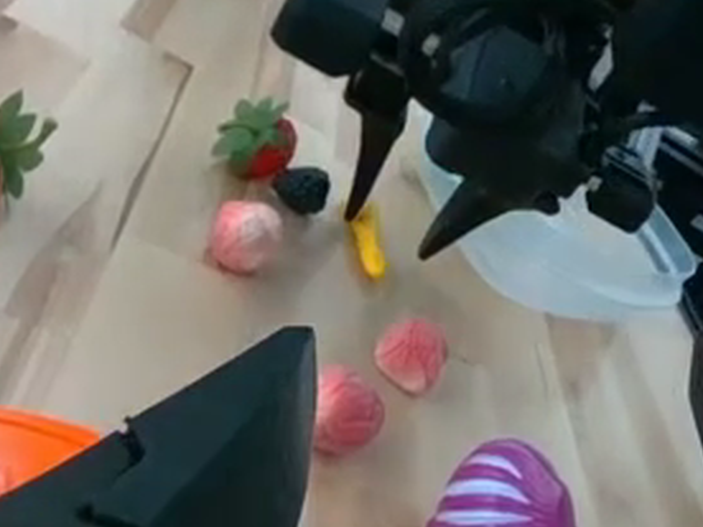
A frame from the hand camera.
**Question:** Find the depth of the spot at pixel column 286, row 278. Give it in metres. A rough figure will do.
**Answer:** 0.35

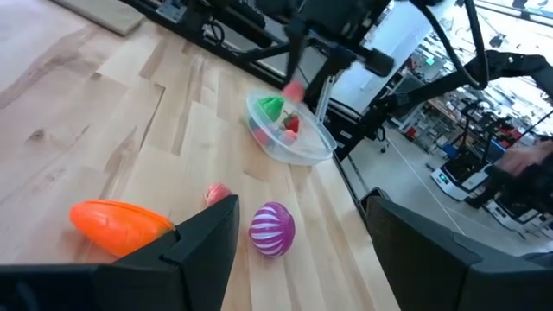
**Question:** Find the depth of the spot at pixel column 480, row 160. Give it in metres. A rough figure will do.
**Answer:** 3.70

